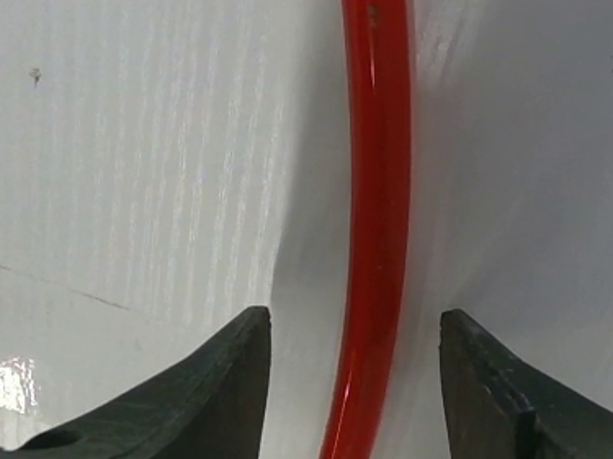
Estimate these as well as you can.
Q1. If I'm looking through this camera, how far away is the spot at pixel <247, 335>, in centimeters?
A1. 12.2 cm

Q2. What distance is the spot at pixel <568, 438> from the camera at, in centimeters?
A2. 7.1 cm

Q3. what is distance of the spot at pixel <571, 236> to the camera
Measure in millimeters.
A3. 134 mm

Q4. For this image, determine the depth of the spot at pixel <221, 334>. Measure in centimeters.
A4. 12.5 cm

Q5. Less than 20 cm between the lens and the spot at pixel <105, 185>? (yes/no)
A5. yes

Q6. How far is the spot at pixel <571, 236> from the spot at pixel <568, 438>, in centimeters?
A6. 7.2 cm

